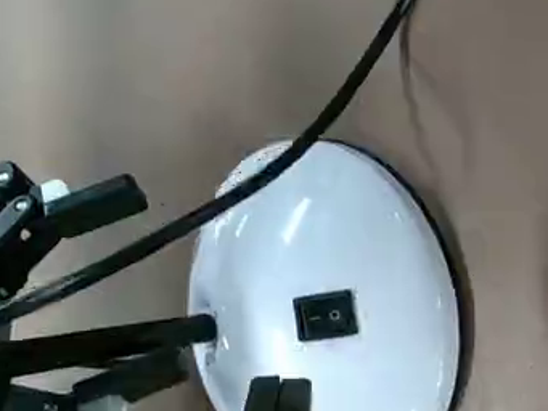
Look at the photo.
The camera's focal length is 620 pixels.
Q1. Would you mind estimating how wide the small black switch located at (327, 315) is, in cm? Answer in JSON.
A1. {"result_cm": 1.6}

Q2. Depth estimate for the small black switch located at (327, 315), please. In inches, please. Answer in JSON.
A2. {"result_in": 9.0}

